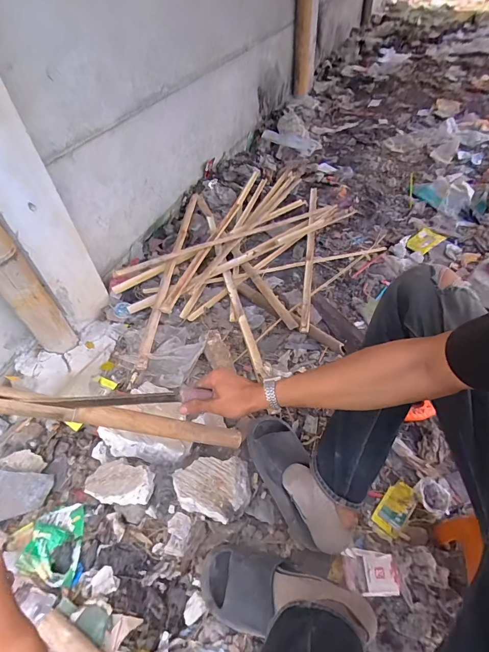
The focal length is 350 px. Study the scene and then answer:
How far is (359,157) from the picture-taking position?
1759 mm

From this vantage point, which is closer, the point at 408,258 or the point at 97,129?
the point at 97,129

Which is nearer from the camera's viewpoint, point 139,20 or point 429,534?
point 429,534

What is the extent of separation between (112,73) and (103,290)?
0.64 m

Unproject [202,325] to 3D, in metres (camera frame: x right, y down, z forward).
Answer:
(-0.133, -0.001, 1.089)

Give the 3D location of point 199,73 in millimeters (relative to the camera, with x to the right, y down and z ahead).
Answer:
(-174, -975, 1332)

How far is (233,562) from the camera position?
63.1 centimetres

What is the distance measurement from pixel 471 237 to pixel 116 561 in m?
1.54

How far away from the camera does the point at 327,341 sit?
991mm

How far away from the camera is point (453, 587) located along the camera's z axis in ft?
2.02

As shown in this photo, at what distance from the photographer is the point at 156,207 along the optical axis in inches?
54.95

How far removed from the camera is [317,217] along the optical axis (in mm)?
1363

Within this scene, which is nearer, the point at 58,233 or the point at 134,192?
the point at 58,233

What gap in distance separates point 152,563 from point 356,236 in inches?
48.75

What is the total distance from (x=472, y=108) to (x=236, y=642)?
105.27 inches

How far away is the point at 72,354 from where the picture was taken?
1.00m

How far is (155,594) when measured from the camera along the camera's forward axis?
2.144 feet

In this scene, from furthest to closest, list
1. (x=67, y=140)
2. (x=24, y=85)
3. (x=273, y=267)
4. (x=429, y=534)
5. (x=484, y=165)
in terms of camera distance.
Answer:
(x=484, y=165) > (x=273, y=267) > (x=67, y=140) > (x=24, y=85) > (x=429, y=534)

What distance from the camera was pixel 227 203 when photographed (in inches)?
61.75

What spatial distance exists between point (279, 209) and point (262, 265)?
345mm

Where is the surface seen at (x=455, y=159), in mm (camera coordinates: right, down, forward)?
(1052, -828, 1723)

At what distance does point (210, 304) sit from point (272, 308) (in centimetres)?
20.9

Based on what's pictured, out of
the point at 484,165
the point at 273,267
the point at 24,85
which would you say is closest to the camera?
the point at 24,85
